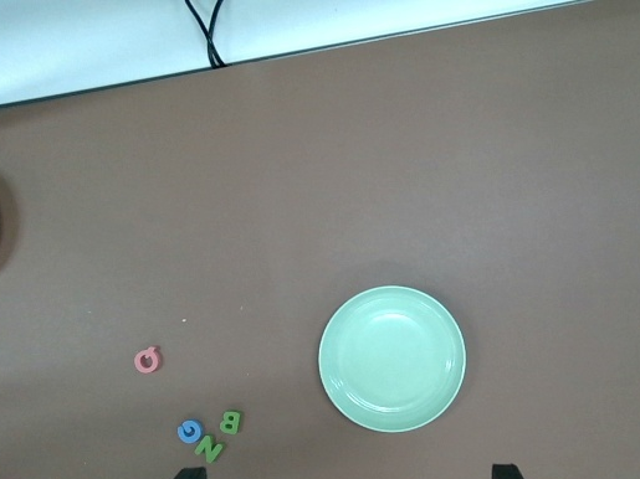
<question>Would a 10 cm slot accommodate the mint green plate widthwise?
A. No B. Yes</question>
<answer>A. No</answer>
